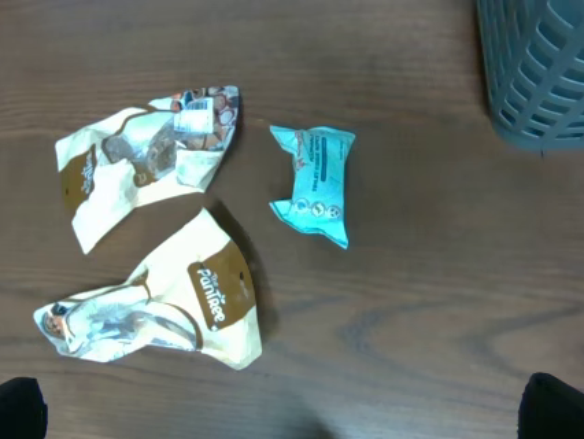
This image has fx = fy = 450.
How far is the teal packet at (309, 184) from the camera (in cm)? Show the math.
Physical size ≈ 10.5 cm
Endpoints: (307, 233), (312, 127)
Size in the image = √((312 − 307)² + (233 − 127)²) = 106 px
Depth = focal length × physical size / size in the image = 450 × 10.5 / 106 = 44.6 cm
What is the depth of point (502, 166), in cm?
42.6
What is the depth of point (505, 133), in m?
0.418
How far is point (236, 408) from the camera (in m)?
0.418
